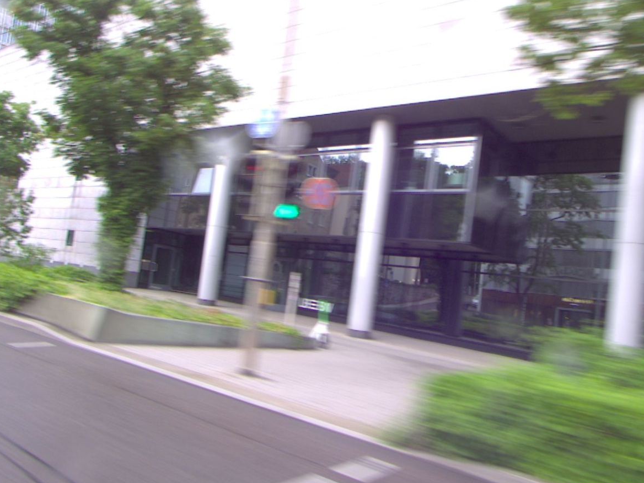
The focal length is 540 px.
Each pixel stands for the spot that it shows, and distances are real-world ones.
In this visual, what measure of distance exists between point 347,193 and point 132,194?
688 centimetres

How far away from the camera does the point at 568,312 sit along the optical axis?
1522 centimetres

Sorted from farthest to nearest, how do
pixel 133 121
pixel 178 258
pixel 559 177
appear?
pixel 178 258, pixel 559 177, pixel 133 121

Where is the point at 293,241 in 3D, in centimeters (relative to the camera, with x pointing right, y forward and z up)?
(-111, 2297, -2)

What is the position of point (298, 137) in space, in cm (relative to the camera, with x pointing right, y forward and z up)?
(-31, 790, 141)

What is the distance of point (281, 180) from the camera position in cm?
745

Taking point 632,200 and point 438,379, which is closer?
point 438,379

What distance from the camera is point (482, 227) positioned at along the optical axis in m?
15.9

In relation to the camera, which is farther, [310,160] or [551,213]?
[310,160]

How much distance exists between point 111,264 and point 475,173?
9.99m

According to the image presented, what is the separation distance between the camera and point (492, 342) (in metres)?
16.5

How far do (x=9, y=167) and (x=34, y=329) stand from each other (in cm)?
1629

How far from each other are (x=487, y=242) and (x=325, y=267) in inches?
298

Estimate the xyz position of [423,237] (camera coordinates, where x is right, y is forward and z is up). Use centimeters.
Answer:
(307, 1617, 11)

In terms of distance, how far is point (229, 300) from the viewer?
2515 cm

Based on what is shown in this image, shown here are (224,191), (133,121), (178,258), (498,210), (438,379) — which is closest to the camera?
(438,379)

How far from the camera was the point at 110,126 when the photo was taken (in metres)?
14.0

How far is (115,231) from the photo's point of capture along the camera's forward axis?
1448cm

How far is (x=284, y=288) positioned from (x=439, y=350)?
8.99 metres

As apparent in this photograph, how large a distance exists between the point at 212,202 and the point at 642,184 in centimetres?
1511

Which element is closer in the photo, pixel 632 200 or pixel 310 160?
pixel 632 200

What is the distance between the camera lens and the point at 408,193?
54.4ft

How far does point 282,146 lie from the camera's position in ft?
25.3
